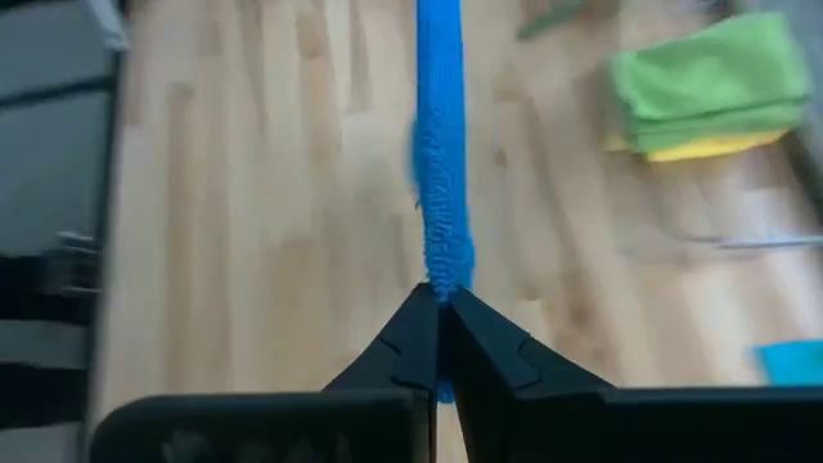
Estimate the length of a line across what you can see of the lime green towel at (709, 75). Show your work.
Actual size ≈ 9.7 cm
Edges: (701, 31), (721, 134)
Size in pixels = √((721 - 701)² + (134 - 31)²) = 105 px
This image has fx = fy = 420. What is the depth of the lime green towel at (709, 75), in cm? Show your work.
Depth = focal length × actual size / size in pixels = 420 × 9.7 / 105 = 38.8 cm
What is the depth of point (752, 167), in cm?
41.8
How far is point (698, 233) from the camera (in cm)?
40.6
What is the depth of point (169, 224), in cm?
47.0
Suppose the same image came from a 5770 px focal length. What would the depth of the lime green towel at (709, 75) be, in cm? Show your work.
Depth = focal length × actual size / size in pixels = 5770 × 9.7 / 105 = 533.0 cm
